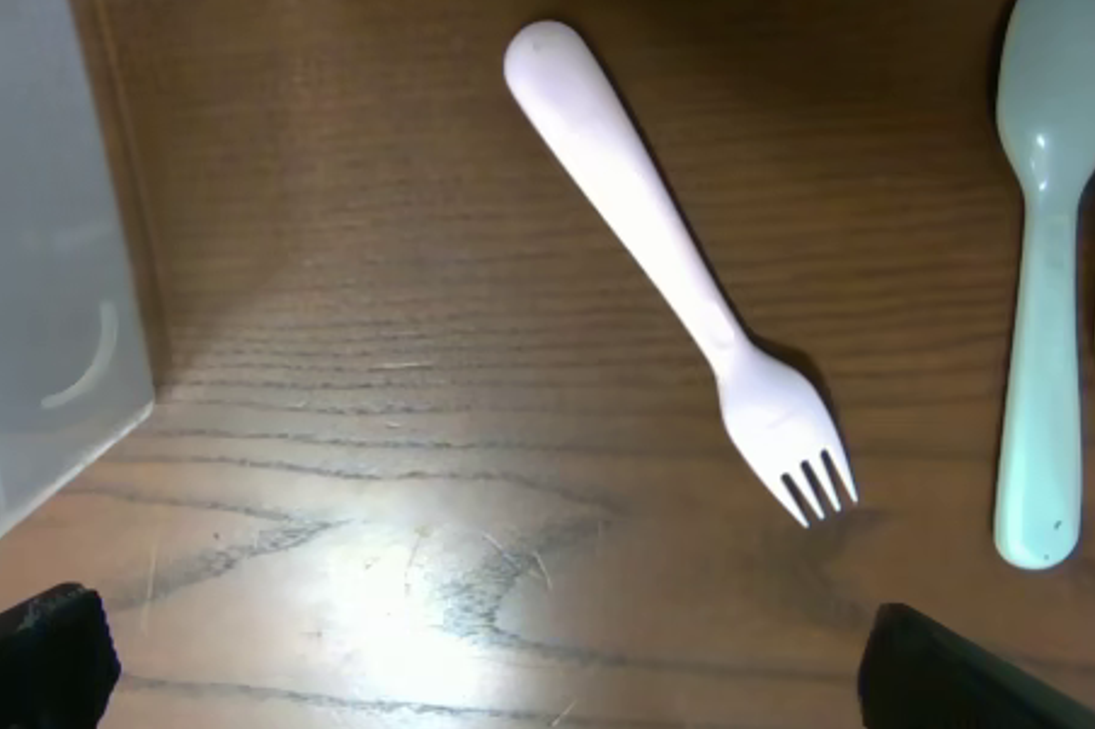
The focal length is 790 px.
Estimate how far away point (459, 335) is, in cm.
22.4
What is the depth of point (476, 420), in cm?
23.0
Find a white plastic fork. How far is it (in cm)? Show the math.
Location: (781, 427)
Edge pixels: (521, 34), (837, 510)
Size in pixels = sqrt((837 - 521)^2 + (510 - 34)^2) = 571 px
Real size ≈ 15.8 cm
Distance = focal length * real size / size in pixels = 790 * 15.8 / 571 = 21.9 cm
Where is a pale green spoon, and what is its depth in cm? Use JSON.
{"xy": [1071, 69], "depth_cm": 19.0}
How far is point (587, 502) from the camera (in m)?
0.23
